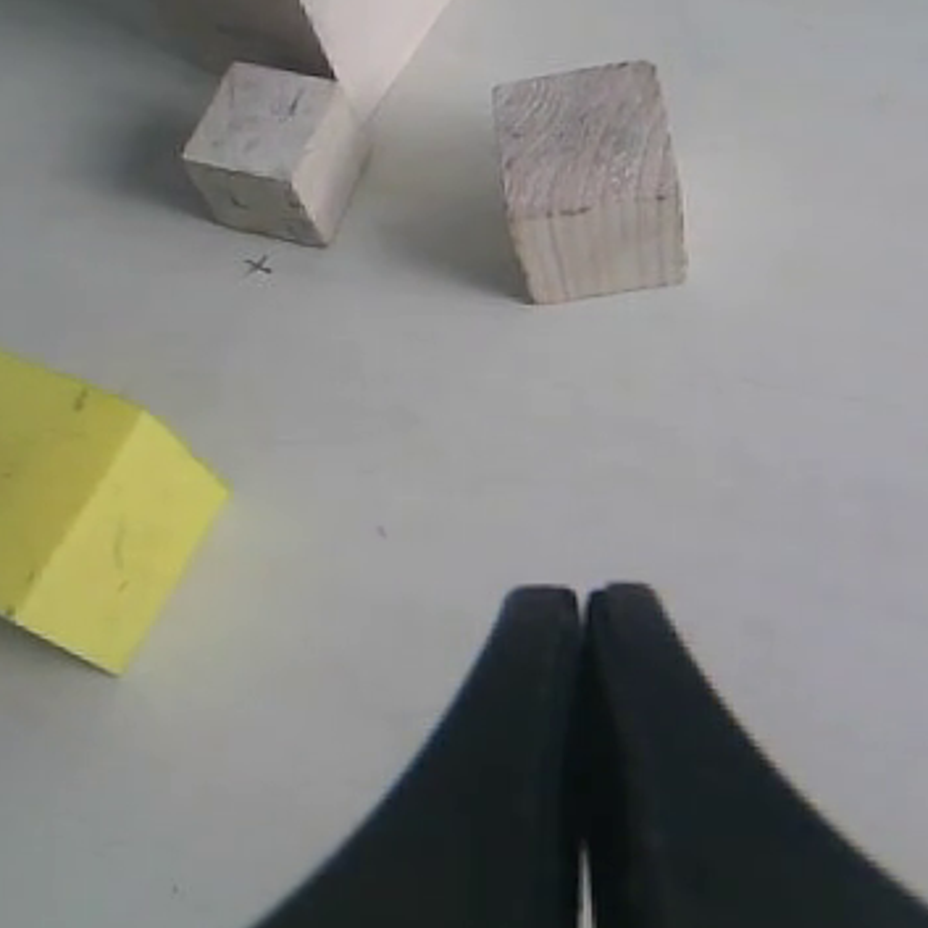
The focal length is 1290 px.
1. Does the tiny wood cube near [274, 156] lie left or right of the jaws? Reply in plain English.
To reach the tiny wood cube near [274, 156], the hand has to go left.
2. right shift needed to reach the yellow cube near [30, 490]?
No
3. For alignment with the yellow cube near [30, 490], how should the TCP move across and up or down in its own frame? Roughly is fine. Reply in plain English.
In gripper coordinates, pointing the fingers straight at the yellow cube near [30, 490] calls for a shift of 5 inches to the left and 3 inches down.
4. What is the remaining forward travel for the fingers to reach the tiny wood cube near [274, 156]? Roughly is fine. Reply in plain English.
Depth-wise, along the approach, the tiny wood cube near [274, 156] lies in front of the fingers by 11 inches.
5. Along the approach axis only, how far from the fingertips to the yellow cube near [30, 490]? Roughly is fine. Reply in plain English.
The fingertips would draw level with the yellow cube near [30, 490] after a forward move of 8 inches.
